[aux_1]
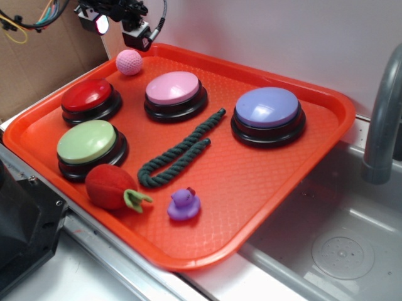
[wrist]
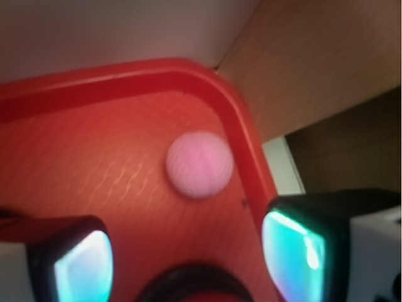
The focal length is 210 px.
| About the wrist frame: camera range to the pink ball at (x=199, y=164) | 117mm |
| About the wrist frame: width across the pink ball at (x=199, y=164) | 42mm |
